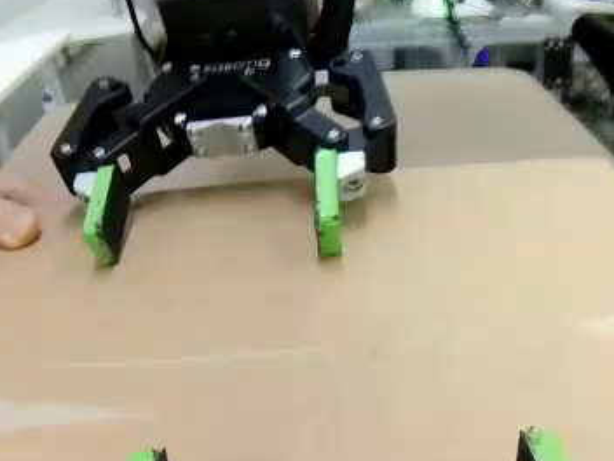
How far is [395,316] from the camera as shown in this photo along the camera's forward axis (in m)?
0.207

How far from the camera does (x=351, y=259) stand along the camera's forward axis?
0.237 meters

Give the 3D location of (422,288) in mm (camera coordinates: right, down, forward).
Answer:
(41, 20, 218)

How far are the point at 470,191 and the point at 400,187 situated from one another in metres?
0.031

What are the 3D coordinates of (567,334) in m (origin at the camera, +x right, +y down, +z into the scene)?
(0.084, 0.033, 0.190)

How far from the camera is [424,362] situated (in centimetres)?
18.7

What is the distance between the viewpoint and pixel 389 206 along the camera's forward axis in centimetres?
26.8

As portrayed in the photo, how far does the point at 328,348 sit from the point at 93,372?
76 millimetres

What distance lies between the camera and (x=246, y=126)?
0.874 ft

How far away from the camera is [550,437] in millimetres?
126

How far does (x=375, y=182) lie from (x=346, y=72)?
2.03 inches

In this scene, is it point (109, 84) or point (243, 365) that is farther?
point (109, 84)

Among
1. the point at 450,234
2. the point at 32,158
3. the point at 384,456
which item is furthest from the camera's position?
the point at 32,158

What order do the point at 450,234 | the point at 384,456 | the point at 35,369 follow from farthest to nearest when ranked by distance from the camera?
the point at 450,234 → the point at 35,369 → the point at 384,456

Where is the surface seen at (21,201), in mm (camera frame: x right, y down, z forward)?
(-144, -16, 297)

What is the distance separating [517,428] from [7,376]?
16.2cm

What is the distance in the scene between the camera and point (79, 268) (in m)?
0.247

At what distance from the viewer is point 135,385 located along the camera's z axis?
7.37 inches

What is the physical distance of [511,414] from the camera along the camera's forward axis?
0.166 metres

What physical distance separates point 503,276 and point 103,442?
0.477 ft

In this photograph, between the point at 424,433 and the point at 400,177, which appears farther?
the point at 400,177

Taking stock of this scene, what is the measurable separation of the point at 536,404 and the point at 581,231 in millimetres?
98

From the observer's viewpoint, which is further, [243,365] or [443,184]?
[443,184]
